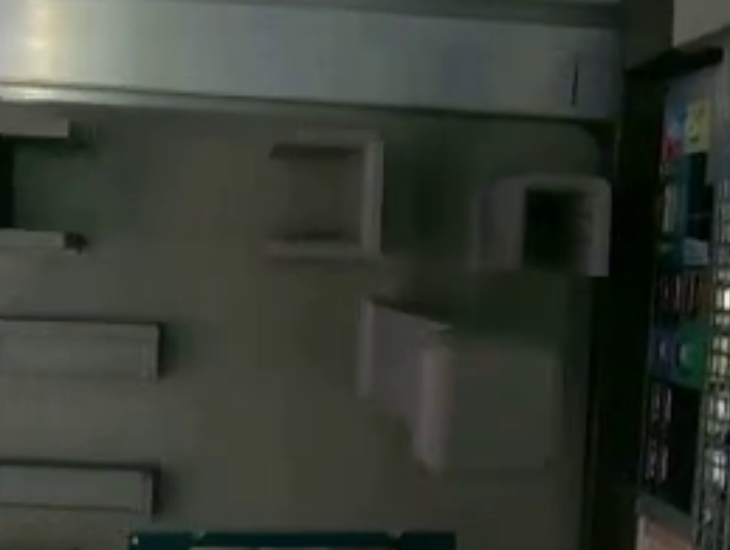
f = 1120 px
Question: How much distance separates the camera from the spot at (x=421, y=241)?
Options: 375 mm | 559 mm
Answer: 375 mm

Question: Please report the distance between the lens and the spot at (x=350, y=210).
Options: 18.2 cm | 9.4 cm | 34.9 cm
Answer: 34.9 cm

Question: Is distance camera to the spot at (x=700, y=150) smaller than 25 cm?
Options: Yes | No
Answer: No

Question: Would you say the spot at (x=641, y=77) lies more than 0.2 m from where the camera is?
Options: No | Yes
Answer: Yes

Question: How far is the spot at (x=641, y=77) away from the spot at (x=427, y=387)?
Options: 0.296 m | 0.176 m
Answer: 0.176 m

